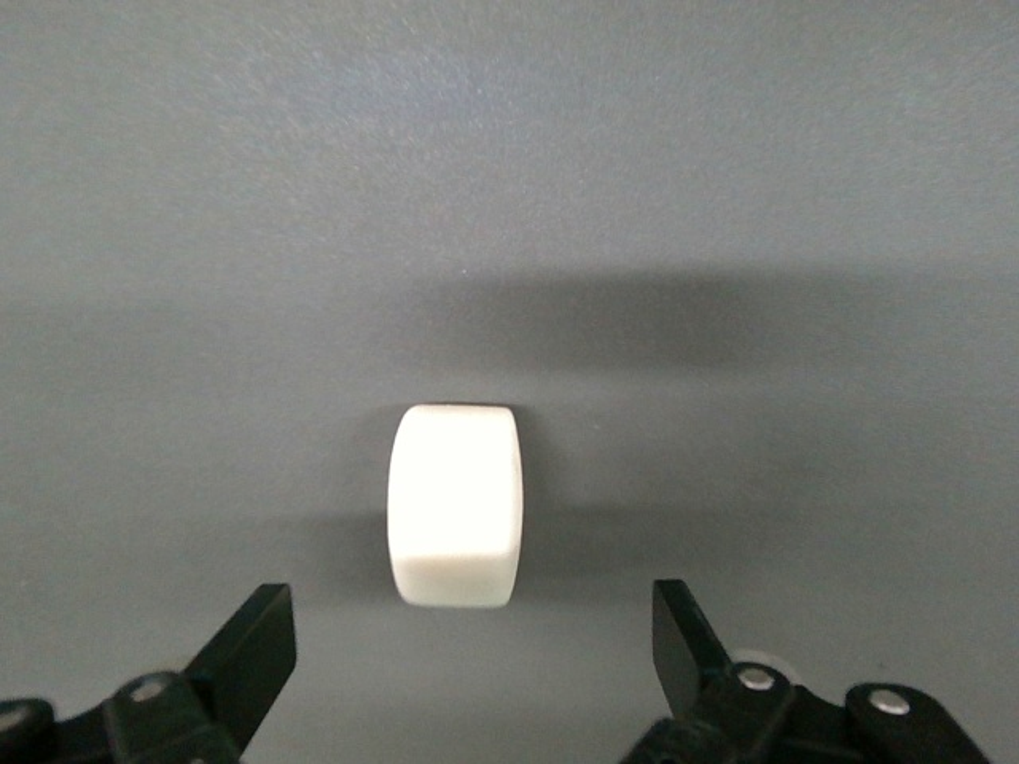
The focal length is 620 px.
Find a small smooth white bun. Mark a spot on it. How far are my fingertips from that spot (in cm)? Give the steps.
Where the fingertips would meet: pixel (475, 622), depth ≈ 16.4 cm
Small smooth white bun: pixel (457, 505), depth ≈ 16.8 cm
Forward = object depth - fingertip depth = 16.8 - 16.4 = 0.4 cm
Right of the fingertips ≈ -0.5 cm
Down from the fingertips ≈ -3.1 cm
Total distance = sqrt(forward^2 + right^2 + down^2) = sqrt(0.4^2 + (-0.5)^2 + (-3.1)^2) = 3.2 cm
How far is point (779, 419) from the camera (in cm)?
19.4
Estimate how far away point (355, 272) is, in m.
0.186
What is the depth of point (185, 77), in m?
0.172
